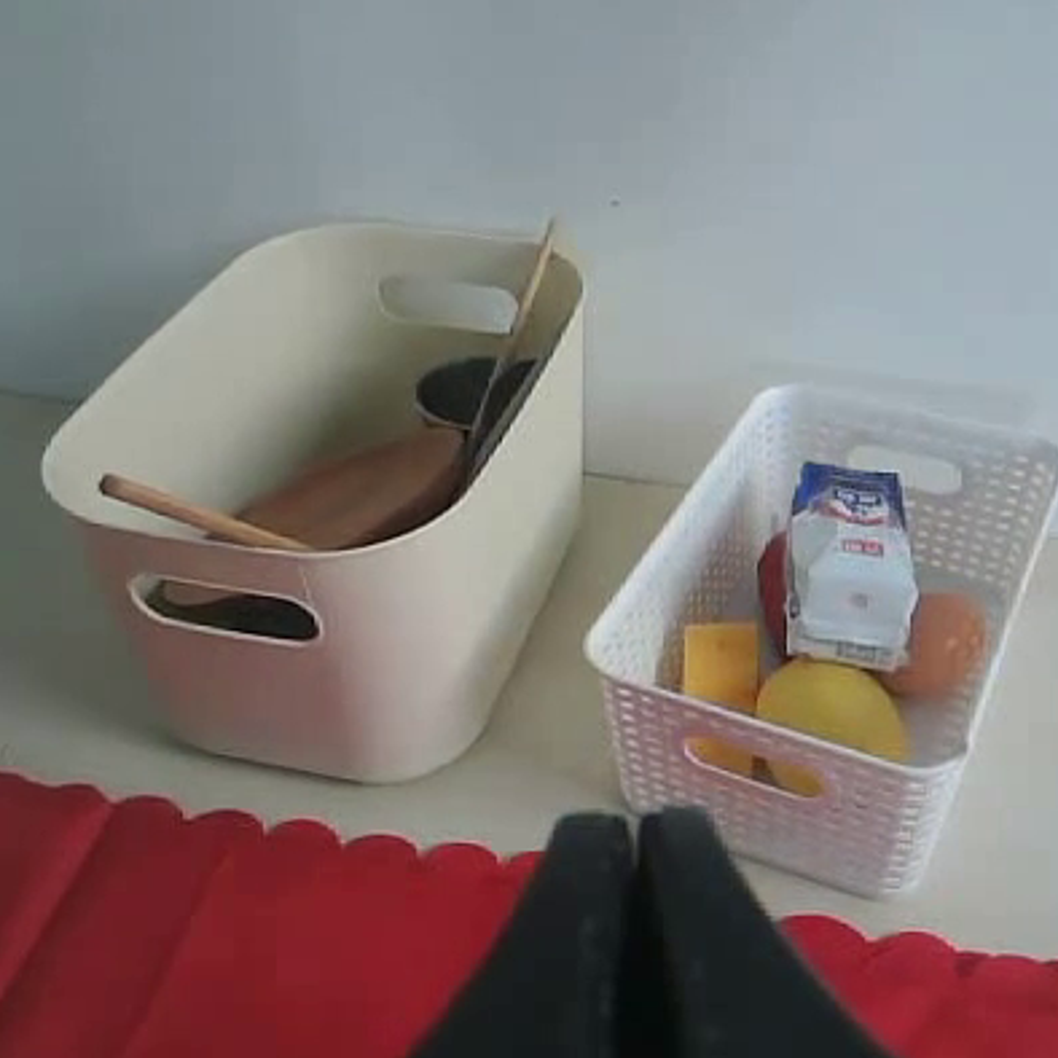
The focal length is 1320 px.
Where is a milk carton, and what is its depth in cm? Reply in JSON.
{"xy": [849, 559], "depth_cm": 53.3}
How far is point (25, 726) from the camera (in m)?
0.611
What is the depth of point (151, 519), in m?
0.547
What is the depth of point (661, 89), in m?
0.589
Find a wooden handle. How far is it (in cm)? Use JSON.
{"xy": [116, 487], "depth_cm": 41.0}
